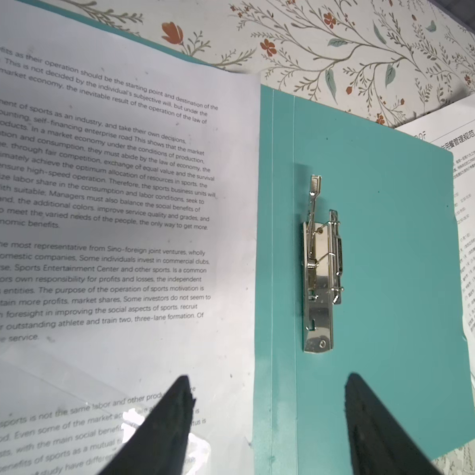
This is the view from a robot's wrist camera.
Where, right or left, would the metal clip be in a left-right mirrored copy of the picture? Left
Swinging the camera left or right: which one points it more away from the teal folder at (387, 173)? Left
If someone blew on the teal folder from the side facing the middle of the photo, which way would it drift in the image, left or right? Right
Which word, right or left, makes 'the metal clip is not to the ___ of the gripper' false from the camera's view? Right
